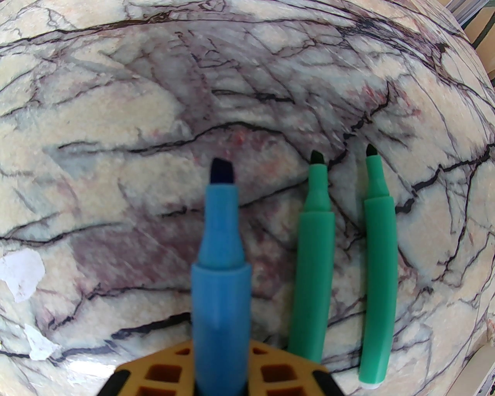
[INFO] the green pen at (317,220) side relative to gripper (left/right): right
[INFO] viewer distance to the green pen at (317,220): 9.2 centimetres
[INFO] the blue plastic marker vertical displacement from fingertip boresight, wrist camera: up 4.5 centimetres
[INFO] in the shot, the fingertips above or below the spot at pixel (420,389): above
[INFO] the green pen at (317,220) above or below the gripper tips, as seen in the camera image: above
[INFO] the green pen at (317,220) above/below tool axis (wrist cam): up 3.6 centimetres
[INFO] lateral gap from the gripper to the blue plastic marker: left 0.3 centimetres
